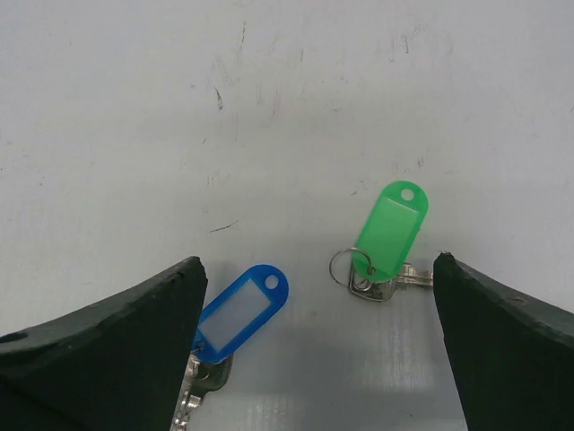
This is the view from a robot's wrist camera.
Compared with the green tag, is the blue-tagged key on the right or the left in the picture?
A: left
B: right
A
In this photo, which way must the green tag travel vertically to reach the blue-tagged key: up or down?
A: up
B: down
B
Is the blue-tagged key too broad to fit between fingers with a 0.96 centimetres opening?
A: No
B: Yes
B
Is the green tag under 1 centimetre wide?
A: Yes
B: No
B
